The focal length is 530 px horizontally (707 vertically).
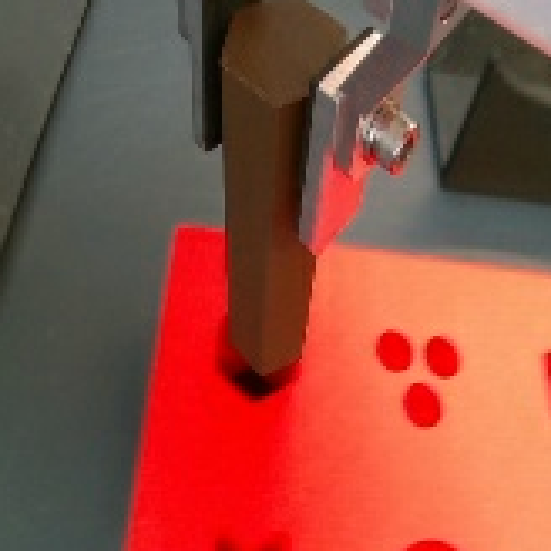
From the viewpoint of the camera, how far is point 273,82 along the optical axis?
12.4 centimetres

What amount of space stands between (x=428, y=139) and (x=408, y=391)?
175 mm

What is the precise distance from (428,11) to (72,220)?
9.45 inches

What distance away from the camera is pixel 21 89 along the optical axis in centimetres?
30.2

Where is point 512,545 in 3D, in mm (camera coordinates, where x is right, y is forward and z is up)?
(84, 194, -73)

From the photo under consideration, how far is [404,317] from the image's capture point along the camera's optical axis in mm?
230

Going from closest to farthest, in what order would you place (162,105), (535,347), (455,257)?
(535,347), (455,257), (162,105)

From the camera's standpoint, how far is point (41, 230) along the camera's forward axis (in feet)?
0.941

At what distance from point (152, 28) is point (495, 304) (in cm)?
26.8

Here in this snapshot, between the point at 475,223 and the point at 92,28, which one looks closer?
the point at 475,223

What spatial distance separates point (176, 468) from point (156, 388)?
2.6cm

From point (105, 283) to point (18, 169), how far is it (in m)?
0.074

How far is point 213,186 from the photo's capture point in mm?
314

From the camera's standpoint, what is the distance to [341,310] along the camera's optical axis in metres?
0.228

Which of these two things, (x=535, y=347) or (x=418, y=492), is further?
(x=535, y=347)

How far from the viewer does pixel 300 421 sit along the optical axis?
0.204 m

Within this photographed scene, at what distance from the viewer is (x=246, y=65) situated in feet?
0.414

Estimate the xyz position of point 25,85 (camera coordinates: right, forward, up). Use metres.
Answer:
(-0.150, 0.304, 0.086)

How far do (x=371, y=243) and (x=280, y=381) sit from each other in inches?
4.51

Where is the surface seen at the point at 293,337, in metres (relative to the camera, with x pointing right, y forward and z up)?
(0.006, 0.191, -0.017)

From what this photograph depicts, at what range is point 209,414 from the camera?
0.658 feet

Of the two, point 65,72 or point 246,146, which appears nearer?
point 246,146

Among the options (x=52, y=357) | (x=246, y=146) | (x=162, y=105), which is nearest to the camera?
(x=246, y=146)
